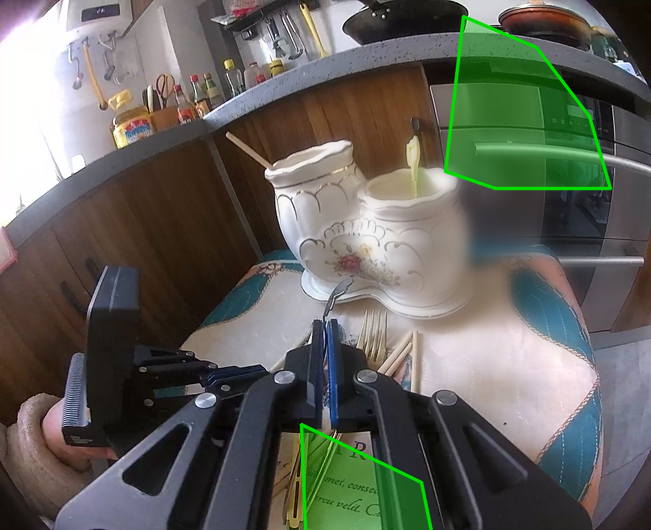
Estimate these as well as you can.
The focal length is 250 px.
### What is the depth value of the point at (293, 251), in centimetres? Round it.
24 cm or so.

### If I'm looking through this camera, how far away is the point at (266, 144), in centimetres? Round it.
47 cm or so.

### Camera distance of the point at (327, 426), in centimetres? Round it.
Around 16 cm.

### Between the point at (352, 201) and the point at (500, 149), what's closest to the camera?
That's the point at (352, 201).

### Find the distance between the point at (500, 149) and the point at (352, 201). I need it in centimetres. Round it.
Straight line: 28 cm.

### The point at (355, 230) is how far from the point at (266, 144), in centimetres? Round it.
approx 38 cm

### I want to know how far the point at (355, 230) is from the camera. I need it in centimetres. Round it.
Approximately 20 cm.

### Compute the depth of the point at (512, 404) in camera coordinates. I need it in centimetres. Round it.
I'd say 12 cm.

